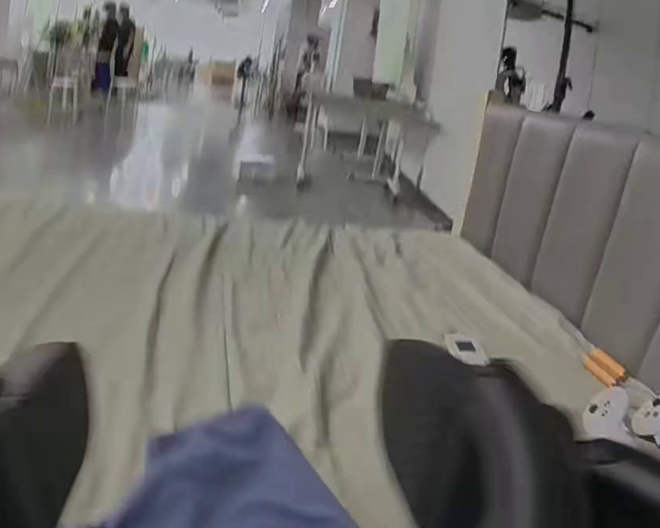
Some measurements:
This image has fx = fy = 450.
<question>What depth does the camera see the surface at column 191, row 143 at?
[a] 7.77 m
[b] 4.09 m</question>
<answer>[b]</answer>
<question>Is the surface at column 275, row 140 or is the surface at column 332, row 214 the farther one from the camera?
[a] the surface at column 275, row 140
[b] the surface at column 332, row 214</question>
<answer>[a]</answer>
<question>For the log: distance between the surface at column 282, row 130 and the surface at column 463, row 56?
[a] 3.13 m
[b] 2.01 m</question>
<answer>[a]</answer>
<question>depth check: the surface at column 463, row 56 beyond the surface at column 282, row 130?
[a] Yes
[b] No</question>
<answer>[b]</answer>
